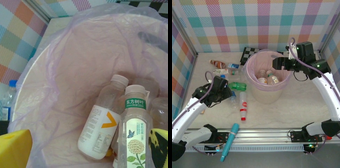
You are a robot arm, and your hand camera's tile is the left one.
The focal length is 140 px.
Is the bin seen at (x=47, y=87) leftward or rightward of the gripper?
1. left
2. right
1
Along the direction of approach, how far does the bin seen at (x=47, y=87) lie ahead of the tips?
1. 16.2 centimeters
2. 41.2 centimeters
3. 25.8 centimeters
1
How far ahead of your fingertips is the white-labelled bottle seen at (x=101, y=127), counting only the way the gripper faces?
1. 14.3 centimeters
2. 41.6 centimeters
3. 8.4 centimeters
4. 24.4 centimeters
1
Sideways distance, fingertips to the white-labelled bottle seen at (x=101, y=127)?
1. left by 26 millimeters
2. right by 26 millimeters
2
